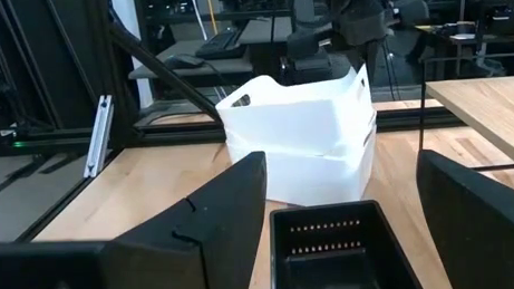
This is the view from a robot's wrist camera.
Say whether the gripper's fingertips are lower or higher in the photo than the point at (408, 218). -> higher
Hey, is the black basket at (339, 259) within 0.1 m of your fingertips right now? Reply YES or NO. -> NO
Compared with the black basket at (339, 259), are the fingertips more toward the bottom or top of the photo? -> top
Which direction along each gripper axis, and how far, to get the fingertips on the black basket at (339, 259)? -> right 0.018 m / down 0.230 m / forward 0.199 m
